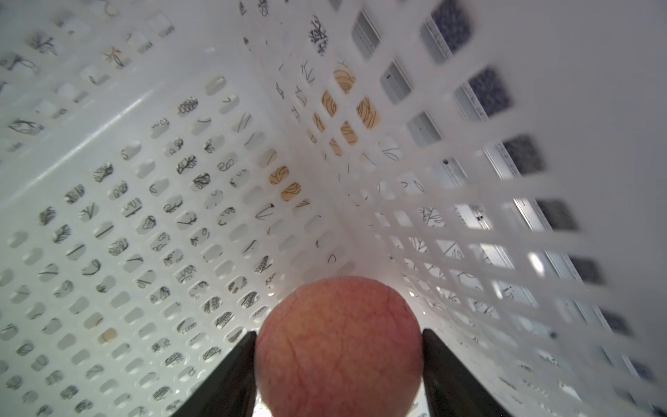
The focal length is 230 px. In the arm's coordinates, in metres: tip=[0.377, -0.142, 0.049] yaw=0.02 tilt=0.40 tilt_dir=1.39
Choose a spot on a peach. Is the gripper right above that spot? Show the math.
Peach: pixel (339, 353)
Where the gripper would land: (338, 343)
Error right in the picture ~ -0.001 m
Error up in the picture ~ 0.009 m, after correcting for the viewing angle (in raw pixels, the point is below the landing spot)
Picture right, in the arm's axes = (cos(yaw), sin(yaw)) = (cos(0.02), sin(0.02)) = (1.000, 0.020)
Picture up, in the arm's axes = (-sin(yaw), cos(yaw)) = (-0.020, 1.000)
Move = error right * picture right + error up * picture up = -0.001 * (1.000, 0.020) + 0.009 * (-0.020, 1.000) = (-0.001, 0.009) m
Target = tip + move = (0.377, -0.142) + (-0.001, 0.009) = (0.376, -0.133) m
Distance to move = sqrt((-0.001)**2 + 0.009**2) = 0.009 m
Lined up (within 0.02 m)? 0.009 < 0.02, so yes
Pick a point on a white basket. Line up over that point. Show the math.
White basket: pixel (144, 181)
Where the gripper would land: (338, 343)
Error right in the picture ~ -0.090 m
Error up in the picture ~ 0.061 m
Picture right, in the arm's axes = (cos(yaw), sin(yaw)) = (cos(0.02), sin(0.02)) = (1.000, 0.020)
Picture up, in the arm's axes = (-sin(yaw), cos(yaw)) = (-0.020, 1.000)
Move = error right * picture right + error up * picture up = -0.090 * (1.000, 0.020) + 0.061 * (-0.020, 1.000) = (-0.091, 0.059) m
Target = tip + move = (0.377, -0.142) + (-0.091, 0.059) = (0.286, -0.083) m
Distance to move = sqrt((-0.091)**2 + 0.059**2) = 0.108 m
Lined up before moving (within 0.02 m)? 0.108 >= 0.02, so no
